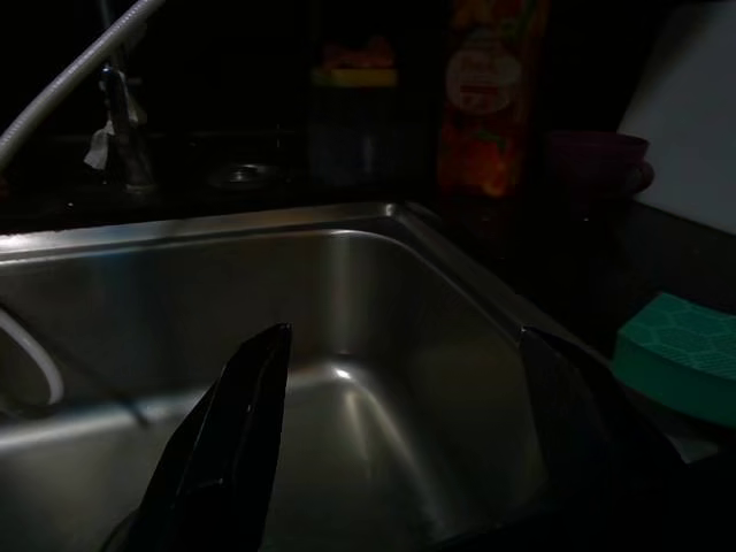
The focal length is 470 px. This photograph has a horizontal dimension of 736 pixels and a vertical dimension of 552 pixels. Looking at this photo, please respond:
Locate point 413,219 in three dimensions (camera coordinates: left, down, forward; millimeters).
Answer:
(-44, -50, 461)

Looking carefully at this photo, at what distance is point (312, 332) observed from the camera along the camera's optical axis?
0.505m

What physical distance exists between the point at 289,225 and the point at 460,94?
21.2cm

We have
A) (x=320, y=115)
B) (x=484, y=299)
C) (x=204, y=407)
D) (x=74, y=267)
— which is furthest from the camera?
(x=320, y=115)

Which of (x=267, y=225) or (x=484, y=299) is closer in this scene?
(x=484, y=299)

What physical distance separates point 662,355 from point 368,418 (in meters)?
0.314

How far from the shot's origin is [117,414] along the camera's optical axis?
45.6 centimetres

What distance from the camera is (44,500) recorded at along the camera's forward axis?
0.394m

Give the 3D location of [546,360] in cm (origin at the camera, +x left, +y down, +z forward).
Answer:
(-3.8, 2.0, 9.9)

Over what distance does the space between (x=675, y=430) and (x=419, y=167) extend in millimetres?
372

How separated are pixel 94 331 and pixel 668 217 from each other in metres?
0.562

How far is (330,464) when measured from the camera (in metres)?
0.429

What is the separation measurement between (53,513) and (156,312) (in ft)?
0.607

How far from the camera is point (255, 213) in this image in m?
0.465

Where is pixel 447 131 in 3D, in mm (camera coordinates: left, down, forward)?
(-79, -140, 468)

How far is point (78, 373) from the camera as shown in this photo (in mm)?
443

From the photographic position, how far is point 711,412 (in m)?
0.203

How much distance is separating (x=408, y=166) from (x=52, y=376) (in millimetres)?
392

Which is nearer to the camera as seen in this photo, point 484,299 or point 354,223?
point 484,299

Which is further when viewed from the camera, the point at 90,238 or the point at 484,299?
the point at 90,238

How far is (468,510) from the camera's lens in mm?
361

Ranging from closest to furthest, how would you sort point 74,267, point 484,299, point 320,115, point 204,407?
point 204,407 < point 484,299 < point 74,267 < point 320,115

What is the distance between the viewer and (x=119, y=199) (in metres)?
0.442
